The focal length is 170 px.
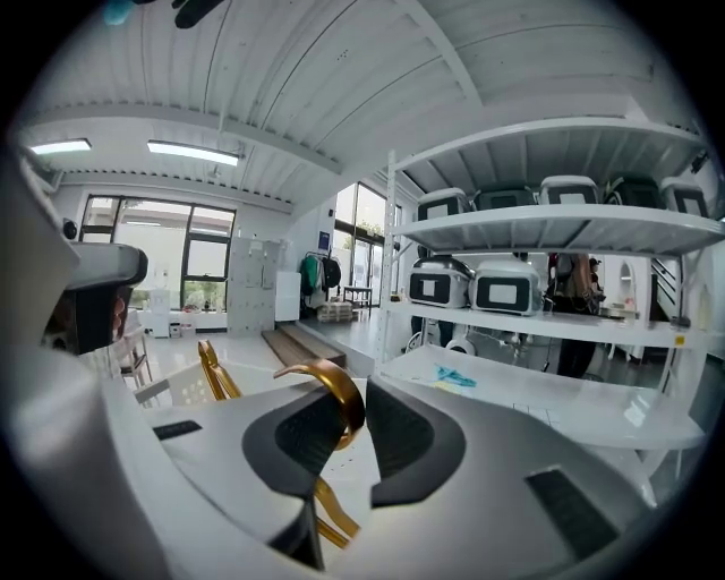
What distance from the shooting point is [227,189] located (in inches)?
95.64

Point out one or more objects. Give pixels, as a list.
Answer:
- gold hook (337, 393)

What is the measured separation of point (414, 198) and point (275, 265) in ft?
16.165

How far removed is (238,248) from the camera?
2600 mm

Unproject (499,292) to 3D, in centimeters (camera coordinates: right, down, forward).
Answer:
(59.2, 1.5, 62.2)

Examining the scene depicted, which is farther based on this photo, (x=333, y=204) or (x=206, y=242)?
(x=333, y=204)

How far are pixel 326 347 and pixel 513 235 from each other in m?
2.267

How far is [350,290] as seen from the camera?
3.964 meters

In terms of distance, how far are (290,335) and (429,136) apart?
10.444ft

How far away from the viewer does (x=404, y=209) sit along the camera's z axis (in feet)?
18.468

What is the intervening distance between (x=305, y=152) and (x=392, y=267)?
197.6 centimetres

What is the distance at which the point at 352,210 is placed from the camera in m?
4.480

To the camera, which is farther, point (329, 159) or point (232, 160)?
point (329, 159)

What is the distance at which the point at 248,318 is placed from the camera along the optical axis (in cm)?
276.2

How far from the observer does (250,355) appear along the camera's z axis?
6.954 ft

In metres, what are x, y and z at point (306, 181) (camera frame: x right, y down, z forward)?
(-0.943, -1.836, 2.561)

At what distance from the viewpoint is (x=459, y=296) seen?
741 millimetres

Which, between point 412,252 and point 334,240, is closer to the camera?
point 334,240
